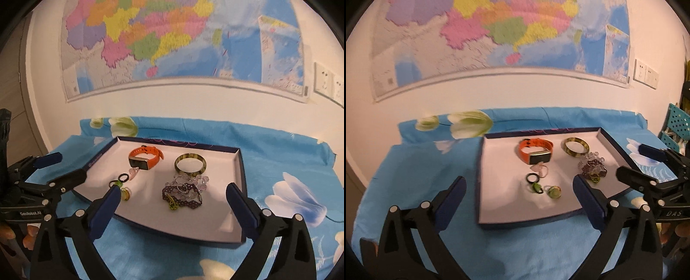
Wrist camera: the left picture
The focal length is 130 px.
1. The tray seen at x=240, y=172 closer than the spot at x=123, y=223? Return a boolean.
false
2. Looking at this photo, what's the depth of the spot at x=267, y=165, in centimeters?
22.5 cm
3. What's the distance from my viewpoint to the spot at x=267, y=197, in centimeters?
16.8 cm
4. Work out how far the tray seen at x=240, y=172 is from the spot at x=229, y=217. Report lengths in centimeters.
8.0 cm
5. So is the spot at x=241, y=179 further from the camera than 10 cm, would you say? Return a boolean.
true
